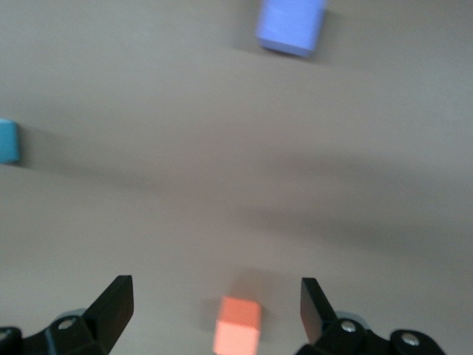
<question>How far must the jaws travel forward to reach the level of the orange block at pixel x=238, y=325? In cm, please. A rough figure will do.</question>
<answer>Approximately 25 cm.</answer>
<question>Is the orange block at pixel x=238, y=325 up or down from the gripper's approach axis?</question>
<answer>The gripper should go down.</answer>
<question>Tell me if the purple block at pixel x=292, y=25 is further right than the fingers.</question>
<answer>Yes.</answer>
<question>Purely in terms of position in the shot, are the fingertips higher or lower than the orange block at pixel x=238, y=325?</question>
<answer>The fingertips are higher in the shot.</answer>
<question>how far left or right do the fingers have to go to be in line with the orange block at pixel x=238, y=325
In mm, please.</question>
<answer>From here, 13 mm right.</answer>
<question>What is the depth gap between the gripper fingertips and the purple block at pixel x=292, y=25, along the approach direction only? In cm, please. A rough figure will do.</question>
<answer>17 cm from the fingertips.</answer>
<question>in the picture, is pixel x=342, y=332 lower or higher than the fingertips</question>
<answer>In the picture, pixel x=342, y=332 appears lower than the fingertips.</answer>
